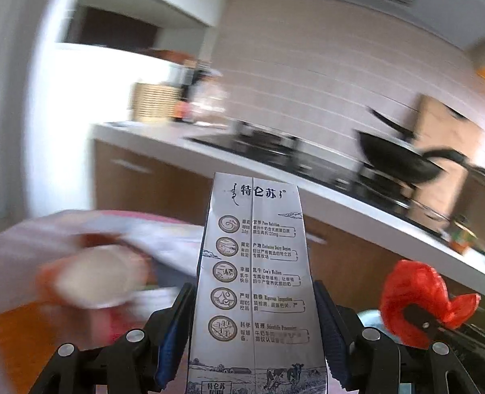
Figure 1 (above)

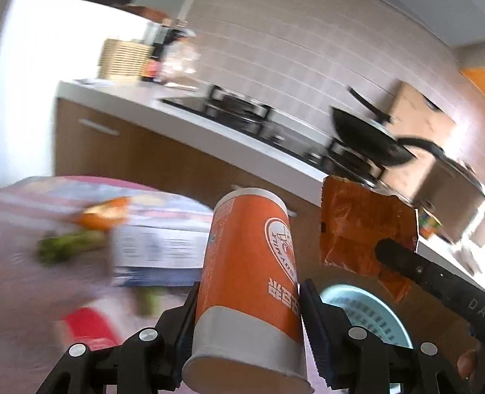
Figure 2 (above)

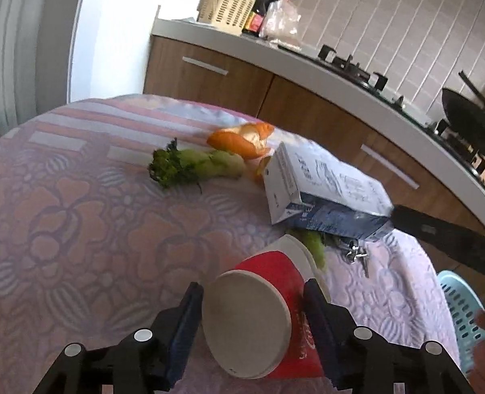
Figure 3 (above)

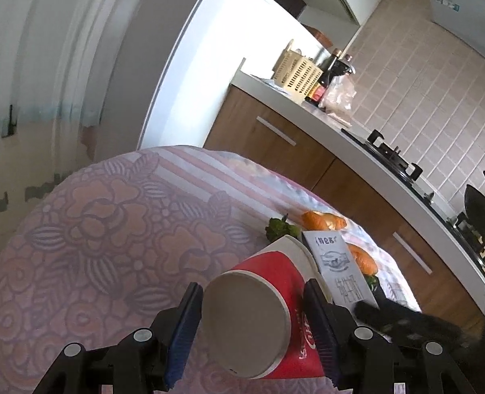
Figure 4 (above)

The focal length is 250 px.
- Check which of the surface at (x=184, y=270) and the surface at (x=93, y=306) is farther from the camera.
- the surface at (x=184, y=270)
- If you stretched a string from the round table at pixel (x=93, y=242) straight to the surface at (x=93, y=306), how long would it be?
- 5.5 centimetres
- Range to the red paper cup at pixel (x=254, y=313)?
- 9.0 centimetres
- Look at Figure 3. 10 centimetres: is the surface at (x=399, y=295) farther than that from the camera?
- yes
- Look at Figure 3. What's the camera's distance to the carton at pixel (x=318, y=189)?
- 16.9 centimetres
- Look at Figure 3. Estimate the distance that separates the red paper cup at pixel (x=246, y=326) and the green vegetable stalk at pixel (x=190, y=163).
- 14.2 centimetres
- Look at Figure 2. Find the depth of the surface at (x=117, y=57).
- 64.0 centimetres
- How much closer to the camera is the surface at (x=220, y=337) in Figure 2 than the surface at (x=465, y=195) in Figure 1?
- 47.9 centimetres
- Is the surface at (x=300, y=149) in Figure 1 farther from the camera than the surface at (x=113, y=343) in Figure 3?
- yes
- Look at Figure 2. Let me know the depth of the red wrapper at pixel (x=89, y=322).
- 15.8 centimetres
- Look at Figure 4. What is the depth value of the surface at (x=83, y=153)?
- 82.7 centimetres
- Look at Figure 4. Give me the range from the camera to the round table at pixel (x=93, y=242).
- 16.9 centimetres
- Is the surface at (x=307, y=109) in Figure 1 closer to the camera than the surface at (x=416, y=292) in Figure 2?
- no
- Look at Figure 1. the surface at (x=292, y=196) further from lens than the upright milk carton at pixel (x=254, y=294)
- yes
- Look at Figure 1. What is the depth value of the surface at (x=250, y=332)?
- 8.9 centimetres
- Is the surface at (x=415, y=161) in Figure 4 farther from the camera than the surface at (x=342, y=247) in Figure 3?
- yes
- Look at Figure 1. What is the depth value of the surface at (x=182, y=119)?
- 98.1 centimetres
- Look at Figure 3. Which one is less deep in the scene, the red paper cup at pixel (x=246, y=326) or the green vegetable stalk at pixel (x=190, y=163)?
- the red paper cup
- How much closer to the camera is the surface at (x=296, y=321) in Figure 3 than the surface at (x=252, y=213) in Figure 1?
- 4.2 centimetres
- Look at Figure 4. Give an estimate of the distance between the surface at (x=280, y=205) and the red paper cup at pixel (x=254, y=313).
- 26.3 centimetres
